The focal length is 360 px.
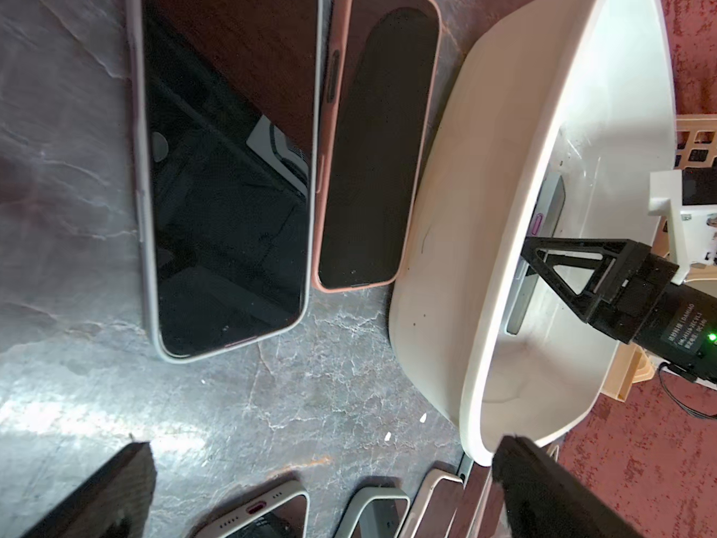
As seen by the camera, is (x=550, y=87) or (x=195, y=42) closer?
(x=195, y=42)

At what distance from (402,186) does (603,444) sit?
0.822 m

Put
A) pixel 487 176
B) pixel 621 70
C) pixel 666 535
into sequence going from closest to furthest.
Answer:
1. pixel 487 176
2. pixel 621 70
3. pixel 666 535

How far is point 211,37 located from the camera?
0.398ft

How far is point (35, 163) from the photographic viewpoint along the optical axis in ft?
0.333

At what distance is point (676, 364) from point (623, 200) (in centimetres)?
19.0

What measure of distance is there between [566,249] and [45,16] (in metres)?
0.369

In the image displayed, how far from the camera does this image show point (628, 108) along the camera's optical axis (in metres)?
0.340

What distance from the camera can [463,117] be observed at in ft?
0.690

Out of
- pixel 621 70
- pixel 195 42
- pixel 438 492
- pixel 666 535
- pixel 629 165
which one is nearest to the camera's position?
pixel 195 42

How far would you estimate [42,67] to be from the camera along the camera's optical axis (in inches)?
3.82

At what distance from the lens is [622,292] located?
1.013 ft

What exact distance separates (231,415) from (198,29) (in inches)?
6.24

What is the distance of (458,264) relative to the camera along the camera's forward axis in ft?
0.635

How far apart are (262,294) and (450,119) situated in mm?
148

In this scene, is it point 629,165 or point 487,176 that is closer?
point 487,176

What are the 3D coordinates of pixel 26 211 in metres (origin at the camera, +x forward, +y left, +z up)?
(0.103, 0.103, 0.017)

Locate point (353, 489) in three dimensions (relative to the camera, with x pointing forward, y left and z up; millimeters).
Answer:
(275, 5, -152)

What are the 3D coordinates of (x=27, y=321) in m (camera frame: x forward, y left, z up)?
(0.110, 0.109, -0.016)

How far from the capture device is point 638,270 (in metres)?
0.304

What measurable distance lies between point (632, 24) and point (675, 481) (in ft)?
2.576

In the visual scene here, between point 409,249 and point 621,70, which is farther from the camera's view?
point 621,70

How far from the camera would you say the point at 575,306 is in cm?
31.9
